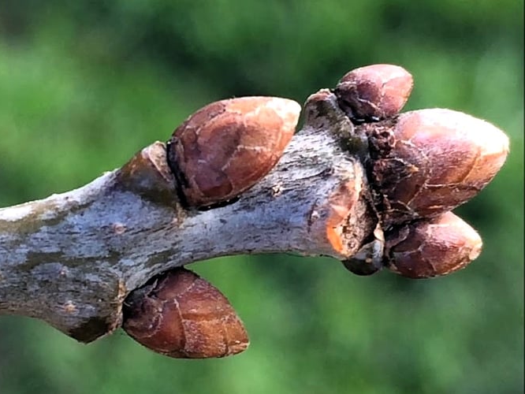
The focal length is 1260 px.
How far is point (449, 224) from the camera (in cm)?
7.0
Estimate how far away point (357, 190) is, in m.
0.066
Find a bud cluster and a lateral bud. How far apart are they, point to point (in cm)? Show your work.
Bud cluster: pixel (419, 170), depth ≈ 6.6 cm
Lateral bud: pixel (230, 147), depth ≈ 6.3 cm
Offset across the image ≈ 1.0 cm
Depth offset = 6.6 - 6.3 = 0.3 cm
Straight-line distance = √(offset across the image² + depth offset²) = √(1.0² + 0.3²) = 1.0 cm
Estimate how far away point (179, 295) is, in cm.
6.7
